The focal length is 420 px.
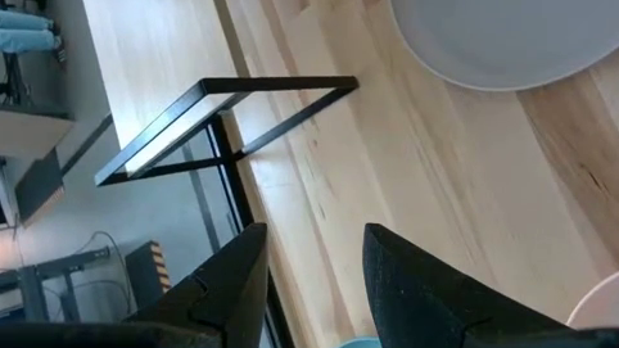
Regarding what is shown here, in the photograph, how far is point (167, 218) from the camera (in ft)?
7.683

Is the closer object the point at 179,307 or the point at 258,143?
the point at 179,307

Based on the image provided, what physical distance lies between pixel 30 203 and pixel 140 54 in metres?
4.623

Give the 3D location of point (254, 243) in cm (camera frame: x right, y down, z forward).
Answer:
(-1.2, 1.5, 9.1)

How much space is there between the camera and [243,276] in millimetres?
74

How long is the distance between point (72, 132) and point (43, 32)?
780mm

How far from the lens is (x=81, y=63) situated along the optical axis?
9.606 feet

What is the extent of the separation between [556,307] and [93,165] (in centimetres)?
321.1

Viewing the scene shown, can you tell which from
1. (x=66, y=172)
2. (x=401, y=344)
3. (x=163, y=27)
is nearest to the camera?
(x=401, y=344)

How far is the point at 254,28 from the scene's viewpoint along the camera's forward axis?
0.477 m

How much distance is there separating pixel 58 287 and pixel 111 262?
1.324ft

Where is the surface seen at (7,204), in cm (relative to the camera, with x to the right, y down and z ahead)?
(-345.7, 35.3, 450.1)

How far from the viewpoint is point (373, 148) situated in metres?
0.394

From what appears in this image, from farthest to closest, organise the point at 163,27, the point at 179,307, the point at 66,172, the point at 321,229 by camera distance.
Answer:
the point at 66,172, the point at 321,229, the point at 163,27, the point at 179,307

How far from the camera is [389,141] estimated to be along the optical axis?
15.04 inches

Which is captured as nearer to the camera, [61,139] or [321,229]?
[321,229]

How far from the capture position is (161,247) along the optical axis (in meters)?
2.433

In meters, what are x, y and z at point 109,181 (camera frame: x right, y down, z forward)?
(-0.193, 0.007, 0.388)

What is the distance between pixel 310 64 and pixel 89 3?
24.7 cm

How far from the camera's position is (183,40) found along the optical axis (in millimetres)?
323

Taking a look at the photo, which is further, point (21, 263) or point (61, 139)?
point (21, 263)

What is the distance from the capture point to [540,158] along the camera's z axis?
306 millimetres
